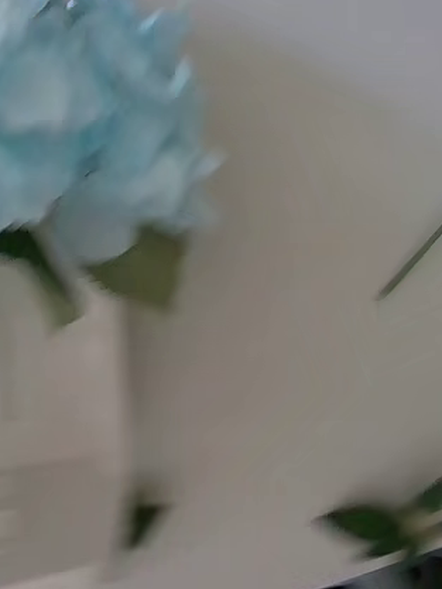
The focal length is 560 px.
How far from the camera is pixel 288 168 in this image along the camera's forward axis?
1.397ft

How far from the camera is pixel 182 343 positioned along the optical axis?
0.405 meters

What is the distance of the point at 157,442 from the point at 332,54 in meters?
0.322

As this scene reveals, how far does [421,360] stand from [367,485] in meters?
0.120

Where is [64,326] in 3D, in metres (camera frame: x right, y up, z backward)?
(-0.104, -0.022, -0.360)

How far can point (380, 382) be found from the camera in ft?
1.609

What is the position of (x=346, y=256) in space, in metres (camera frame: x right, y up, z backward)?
(0.101, 0.031, -0.459)

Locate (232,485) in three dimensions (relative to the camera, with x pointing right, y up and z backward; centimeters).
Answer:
(0.9, -15.1, -43.7)

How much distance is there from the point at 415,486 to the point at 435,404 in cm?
7.9

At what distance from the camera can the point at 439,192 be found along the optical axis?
49.4 cm

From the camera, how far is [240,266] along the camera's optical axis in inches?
16.44

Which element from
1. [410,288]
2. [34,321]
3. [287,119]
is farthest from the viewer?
[410,288]

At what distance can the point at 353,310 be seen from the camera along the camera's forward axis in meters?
0.469

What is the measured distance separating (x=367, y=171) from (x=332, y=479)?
0.260 m

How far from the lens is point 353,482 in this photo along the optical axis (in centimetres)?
49.2

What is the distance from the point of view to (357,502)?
19.57 inches

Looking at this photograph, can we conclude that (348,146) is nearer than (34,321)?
No

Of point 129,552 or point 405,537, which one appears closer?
point 129,552

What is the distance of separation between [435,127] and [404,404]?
9.47 inches

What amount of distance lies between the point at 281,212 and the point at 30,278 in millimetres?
193

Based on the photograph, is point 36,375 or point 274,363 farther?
point 274,363

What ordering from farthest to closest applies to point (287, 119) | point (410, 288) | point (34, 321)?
point (410, 288), point (287, 119), point (34, 321)

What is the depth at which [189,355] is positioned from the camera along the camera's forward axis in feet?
1.339
